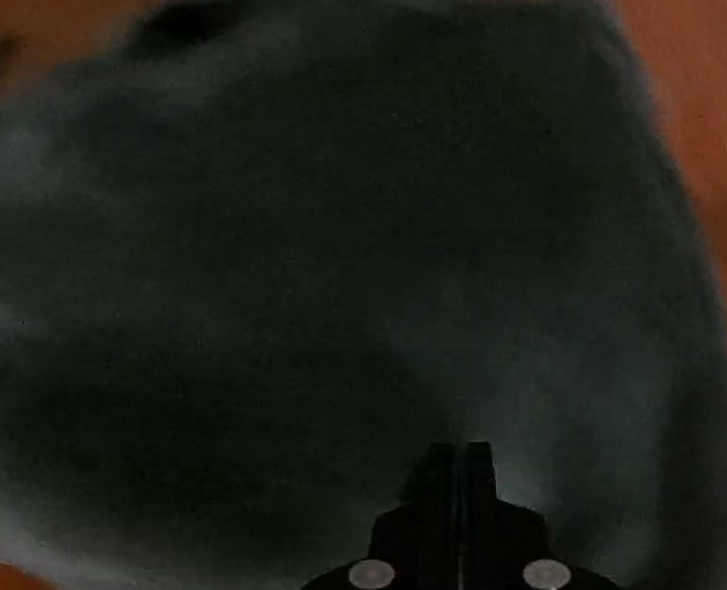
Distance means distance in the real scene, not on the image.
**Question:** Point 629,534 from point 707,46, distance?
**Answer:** About 29.2 centimeters, straight-line.

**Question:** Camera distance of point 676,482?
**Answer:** The depth is 13.9 centimeters.

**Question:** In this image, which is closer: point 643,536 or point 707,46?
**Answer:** I'd say point 643,536.

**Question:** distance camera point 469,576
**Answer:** I'd estimate 8.1 centimeters.

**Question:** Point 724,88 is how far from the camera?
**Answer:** Looks like 25.4 centimeters.

